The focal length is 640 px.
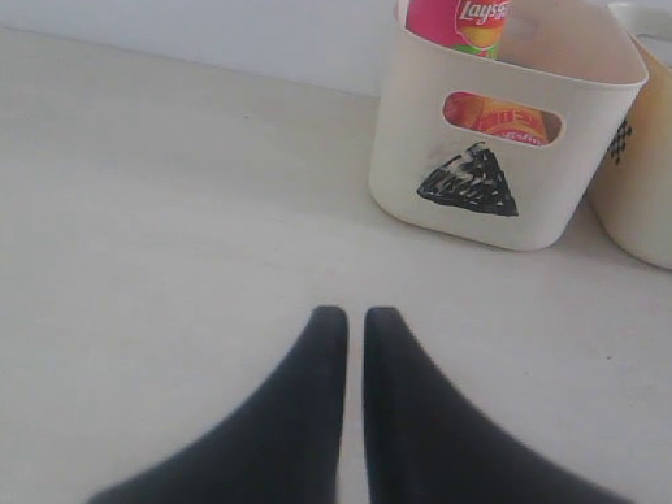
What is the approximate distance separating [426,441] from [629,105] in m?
0.419

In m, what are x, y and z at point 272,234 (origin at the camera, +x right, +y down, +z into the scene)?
(-0.046, -0.013, 0.463)

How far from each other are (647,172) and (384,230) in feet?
0.654

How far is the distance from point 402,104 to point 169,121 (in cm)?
23.7

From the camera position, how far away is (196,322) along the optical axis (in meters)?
0.384

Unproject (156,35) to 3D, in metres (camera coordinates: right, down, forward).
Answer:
(-0.191, -0.231, 0.680)

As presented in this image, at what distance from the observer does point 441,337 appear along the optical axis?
40.5 cm

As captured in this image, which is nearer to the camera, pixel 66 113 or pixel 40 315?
pixel 40 315

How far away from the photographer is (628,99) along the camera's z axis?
409 mm

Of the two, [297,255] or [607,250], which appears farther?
[607,250]

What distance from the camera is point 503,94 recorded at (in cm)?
41.8

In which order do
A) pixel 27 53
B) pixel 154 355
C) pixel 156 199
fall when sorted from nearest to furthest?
pixel 154 355 → pixel 156 199 → pixel 27 53

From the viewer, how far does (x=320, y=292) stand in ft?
1.380

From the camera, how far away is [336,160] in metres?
0.564

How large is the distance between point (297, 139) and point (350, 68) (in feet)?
0.466

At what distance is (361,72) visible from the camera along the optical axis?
677mm

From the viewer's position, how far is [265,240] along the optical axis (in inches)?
17.93

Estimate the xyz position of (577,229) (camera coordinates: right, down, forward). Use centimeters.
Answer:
(20.4, -1.9, 53.2)

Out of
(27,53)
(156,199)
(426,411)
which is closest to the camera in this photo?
(426,411)

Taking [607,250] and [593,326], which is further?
[607,250]

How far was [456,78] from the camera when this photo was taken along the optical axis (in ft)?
1.351

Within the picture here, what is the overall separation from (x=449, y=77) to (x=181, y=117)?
0.909 feet

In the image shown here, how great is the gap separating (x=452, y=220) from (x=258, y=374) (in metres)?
0.209
